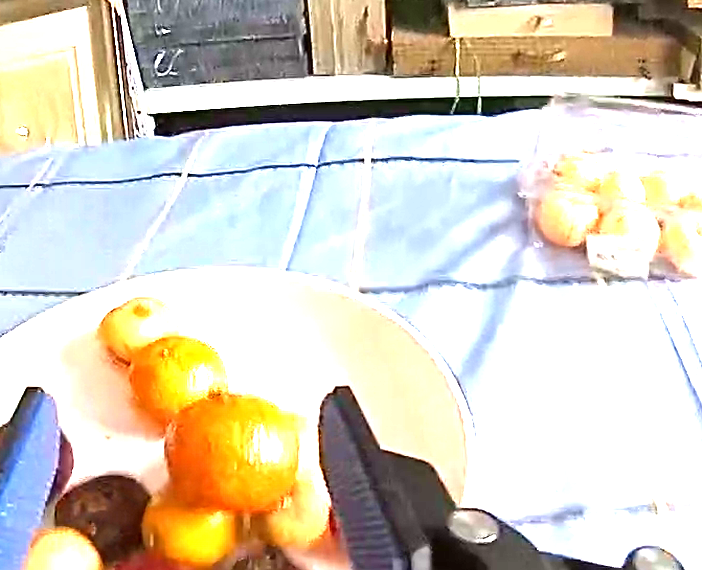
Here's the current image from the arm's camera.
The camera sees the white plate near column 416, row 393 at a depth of 0.286 meters.
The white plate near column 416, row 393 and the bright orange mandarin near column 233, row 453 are 0.108 meters apart.
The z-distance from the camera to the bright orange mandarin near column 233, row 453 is 0.200 meters.
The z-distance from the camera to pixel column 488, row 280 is 0.387 meters.
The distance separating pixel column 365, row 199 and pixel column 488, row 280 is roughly 0.131 meters.
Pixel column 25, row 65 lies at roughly 1.180 meters from the camera.
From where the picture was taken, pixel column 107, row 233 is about 0.466 meters away.
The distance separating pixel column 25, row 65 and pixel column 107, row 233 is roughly 0.967 meters.
